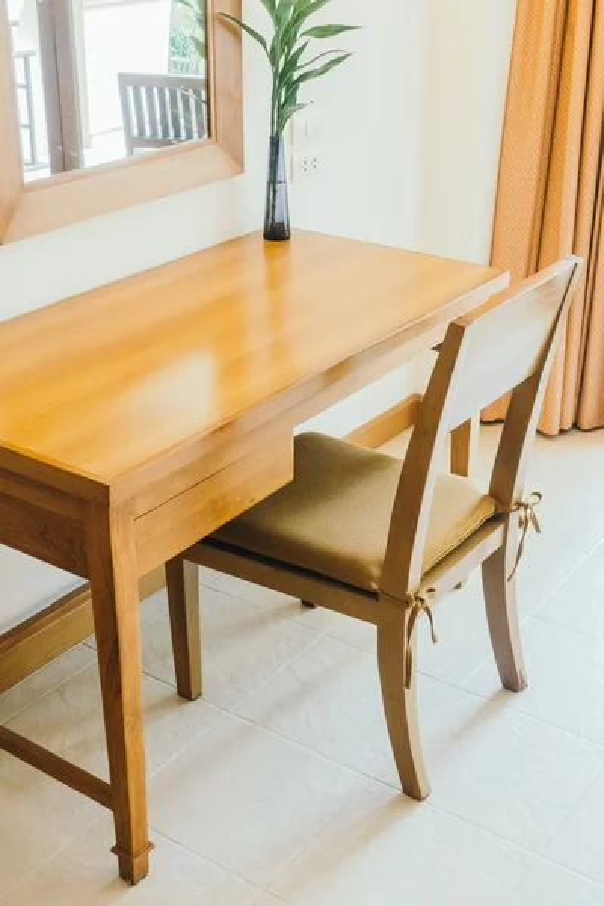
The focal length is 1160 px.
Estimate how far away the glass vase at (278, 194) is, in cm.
223.6
